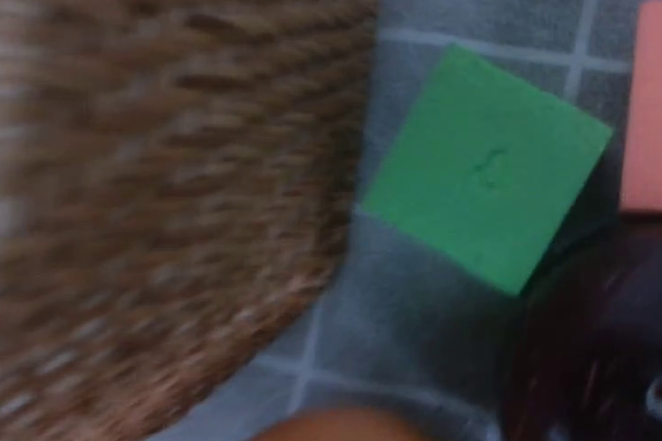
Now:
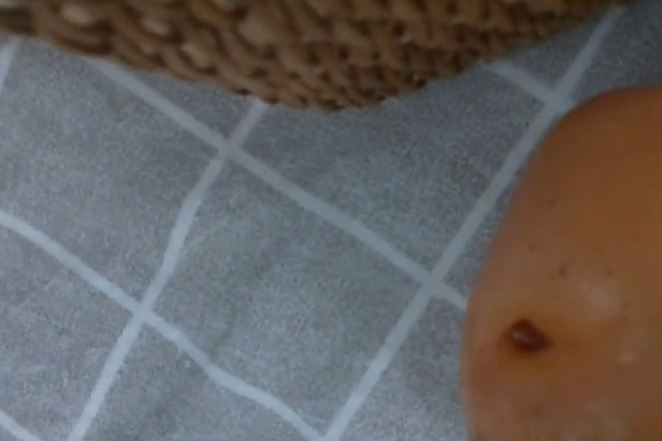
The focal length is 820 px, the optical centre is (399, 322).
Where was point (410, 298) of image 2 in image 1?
out of view
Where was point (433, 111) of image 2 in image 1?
[223, 408]
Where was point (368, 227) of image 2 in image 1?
out of view
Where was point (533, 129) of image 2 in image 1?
[294, 398]
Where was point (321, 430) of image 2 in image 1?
out of view
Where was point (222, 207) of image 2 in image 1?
out of view
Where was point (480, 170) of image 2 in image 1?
hidden
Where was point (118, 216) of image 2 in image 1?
out of view
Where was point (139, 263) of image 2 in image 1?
out of view
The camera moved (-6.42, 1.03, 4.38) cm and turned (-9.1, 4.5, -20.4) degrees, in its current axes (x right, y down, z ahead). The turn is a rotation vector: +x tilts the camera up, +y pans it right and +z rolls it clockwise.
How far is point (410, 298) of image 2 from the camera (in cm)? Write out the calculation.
Match in image 1: out of view, so can't triangulate
Depth by eye ≈ 15.9 cm
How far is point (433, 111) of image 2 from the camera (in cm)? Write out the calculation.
Match in image 1: (223, 408)
Lens distortion: small
Without the rotation = (223, 408) rotated by (9.1, -4.5, 20.4) degrees = (159, 201)
Shift in x = 159 − 433 = -274 px
Pixels from centre = 159 − 399 = -240 px
Depth = (focal length × move right − pixels from centre × move ahead) ÷ shift = (820 × (-6.42) − (-240) × 4.38) ÷ (-274) = (-5264.4 − (-1051.2)) ÷ (-274) = -4213.2 ÷ (-274) = 15.4 cm
